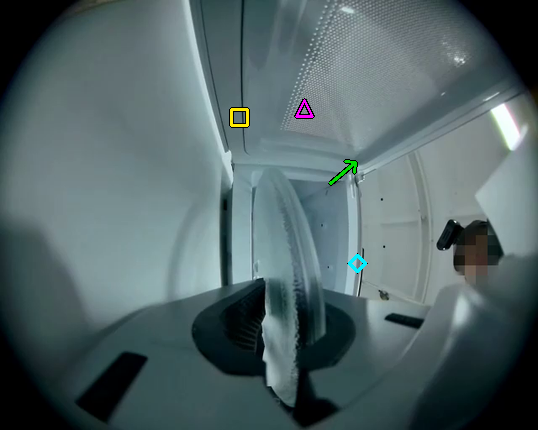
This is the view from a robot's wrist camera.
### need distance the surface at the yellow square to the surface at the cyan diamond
28.3 cm.

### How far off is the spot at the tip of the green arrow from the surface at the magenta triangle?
12.9 cm.

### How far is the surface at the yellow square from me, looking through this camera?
9.4 cm.

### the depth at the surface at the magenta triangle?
9.1 cm.

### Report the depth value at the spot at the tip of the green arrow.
16.7 cm.

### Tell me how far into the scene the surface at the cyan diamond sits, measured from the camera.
20.3 cm.

